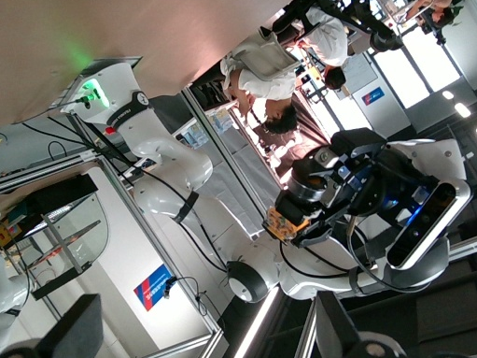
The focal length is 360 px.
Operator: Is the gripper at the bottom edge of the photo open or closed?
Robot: It looks open.
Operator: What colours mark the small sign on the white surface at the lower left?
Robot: The sign is marked in blue and red.
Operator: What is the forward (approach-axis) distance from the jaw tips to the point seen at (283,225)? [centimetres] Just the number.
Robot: 34.6
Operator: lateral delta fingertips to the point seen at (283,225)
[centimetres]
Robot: right by 7.9
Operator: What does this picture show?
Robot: It is a tilted view of a lab or workshop with a white robot arm mounted at a table, carrying a dark device with cables, and several people in the background.
